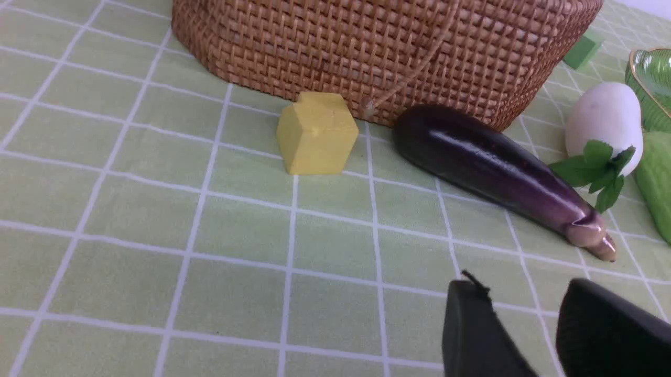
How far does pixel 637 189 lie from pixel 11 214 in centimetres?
44.1

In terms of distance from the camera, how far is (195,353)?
0.182 metres

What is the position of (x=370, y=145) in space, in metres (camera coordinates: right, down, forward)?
(0.021, -0.033, 0.315)

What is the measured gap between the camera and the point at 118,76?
0.274 m

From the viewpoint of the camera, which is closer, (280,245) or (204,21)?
(280,245)

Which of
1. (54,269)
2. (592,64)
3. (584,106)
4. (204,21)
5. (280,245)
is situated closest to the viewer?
(54,269)

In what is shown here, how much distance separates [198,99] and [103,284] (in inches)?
5.33

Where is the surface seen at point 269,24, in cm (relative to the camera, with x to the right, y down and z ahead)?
(-4.2, -10.1, 28.2)

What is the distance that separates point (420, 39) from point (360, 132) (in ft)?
0.234

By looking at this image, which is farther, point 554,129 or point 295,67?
point 554,129

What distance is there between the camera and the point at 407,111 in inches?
12.17

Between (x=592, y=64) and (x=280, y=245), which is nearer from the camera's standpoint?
(x=280, y=245)

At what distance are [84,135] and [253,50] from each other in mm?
111

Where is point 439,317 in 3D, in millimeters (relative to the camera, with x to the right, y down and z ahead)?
(50, 62, 237)

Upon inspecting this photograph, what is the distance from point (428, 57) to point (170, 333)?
0.672 ft

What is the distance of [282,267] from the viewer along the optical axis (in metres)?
0.224

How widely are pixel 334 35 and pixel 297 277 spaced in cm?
15.0

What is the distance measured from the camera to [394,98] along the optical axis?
31.5 cm

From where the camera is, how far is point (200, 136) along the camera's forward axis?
0.867 feet

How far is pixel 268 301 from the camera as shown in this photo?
8.21 inches

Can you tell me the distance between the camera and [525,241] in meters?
0.306

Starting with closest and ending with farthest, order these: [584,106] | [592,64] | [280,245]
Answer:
[280,245] < [584,106] < [592,64]

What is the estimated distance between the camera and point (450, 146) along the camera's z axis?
28.6 centimetres
